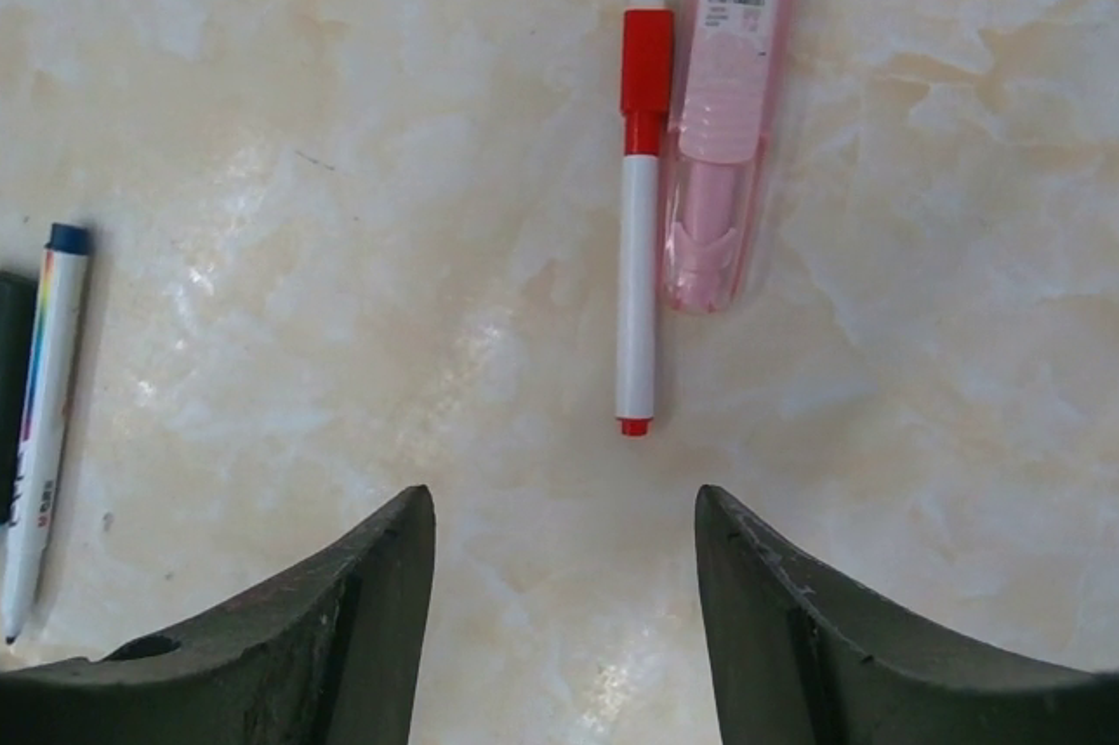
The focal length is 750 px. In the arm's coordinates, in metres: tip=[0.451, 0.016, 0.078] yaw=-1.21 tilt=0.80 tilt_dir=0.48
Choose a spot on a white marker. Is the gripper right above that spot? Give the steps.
White marker: at (648, 18)
Where the gripper would land: (595, 453)
Error right in the image: about 0.014 m
Error up in the image: about 0.108 m
Image right, in the arm's axes = (cos(yaw), sin(yaw)) = (cos(-1.21), sin(-1.21)) = (0.353, -0.936)
Image up, in the arm's axes = (-sin(yaw), cos(yaw)) = (0.936, 0.353)
Move = error right * image right + error up * image up = 0.014 * (0.353, -0.936) + 0.108 * (0.936, 0.353) = (0.106, 0.025) m
Target = tip + move = (0.451, 0.016) + (0.106, 0.025) = (0.557, 0.041) m
Length of the move = sqrt(0.106^2 + 0.025^2) = 0.109 m
Lined up (within 0.02 m)? 0.109 >= 0.02, so no
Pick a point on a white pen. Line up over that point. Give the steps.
White pen: at (66, 256)
Where the gripper would land: (595, 453)
Error right in the image: about -0.151 m
Error up in the image: about 0.056 m
Image right, in the arm's axes = (cos(yaw), sin(yaw)) = (cos(-1.21), sin(-1.21)) = (0.353, -0.936)
Image up, in the arm's axes = (-sin(yaw), cos(yaw)) = (0.936, 0.353)
Move = error right * image right + error up * image up = -0.151 * (0.353, -0.936) + 0.056 * (0.936, 0.353) = (-0.001, 0.161) m
Target = tip + move = (0.451, 0.016) + (-0.001, 0.161) = (0.450, 0.177) m
Length of the move = sqrt((-0.001)^2 + 0.161^2) = 0.161 m
Already lined up (within 0.02 m)? 0.161 >= 0.02, so no
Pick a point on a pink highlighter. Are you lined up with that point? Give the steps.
Pink highlighter: at (721, 117)
Where the gripper would land: (595, 453)
Error right in the image: about 0.032 m
Error up in the image: about 0.085 m
Image right, in the arm's axes = (cos(yaw), sin(yaw)) = (cos(-1.21), sin(-1.21)) = (0.353, -0.936)
Image up, in the arm's axes = (-sin(yaw), cos(yaw)) = (0.936, 0.353)
Move = error right * image right + error up * image up = 0.032 * (0.353, -0.936) + 0.085 * (0.936, 0.353) = (0.091, 0.000) m
Target = tip + move = (0.451, 0.016) + (0.091, 0.000) = (0.542, 0.016) m
Length of the move = sqrt(0.091^2 + 0.000^2) = 0.091 m
Lined up (within 0.02 m)? 0.091 >= 0.02, so no
